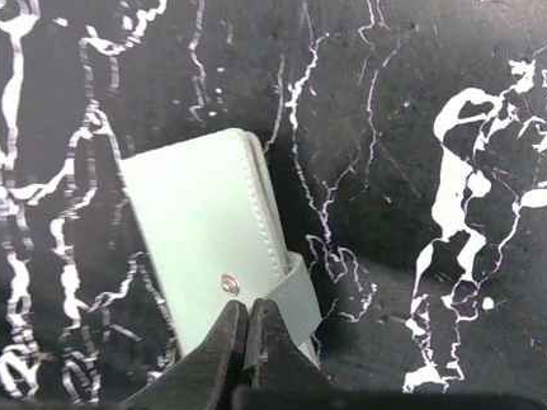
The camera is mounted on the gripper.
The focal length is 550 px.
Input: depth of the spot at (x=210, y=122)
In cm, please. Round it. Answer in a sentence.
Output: The distance from the camera to the spot at (x=210, y=122) is 22 centimetres.
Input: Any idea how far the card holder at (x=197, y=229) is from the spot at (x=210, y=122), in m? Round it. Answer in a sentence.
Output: Measured point to point, the card holder at (x=197, y=229) and the spot at (x=210, y=122) are 0.04 metres apart.
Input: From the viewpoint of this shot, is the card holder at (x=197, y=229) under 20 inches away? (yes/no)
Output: yes
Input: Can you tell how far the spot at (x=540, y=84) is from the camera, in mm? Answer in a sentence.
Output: Seen from the camera, the spot at (x=540, y=84) lies at a depth of 170 millimetres.
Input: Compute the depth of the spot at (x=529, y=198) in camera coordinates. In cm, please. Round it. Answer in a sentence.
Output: The camera sees the spot at (x=529, y=198) at a depth of 18 centimetres.
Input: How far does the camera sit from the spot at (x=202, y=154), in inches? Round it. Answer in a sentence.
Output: The camera sees the spot at (x=202, y=154) at a depth of 8 inches.
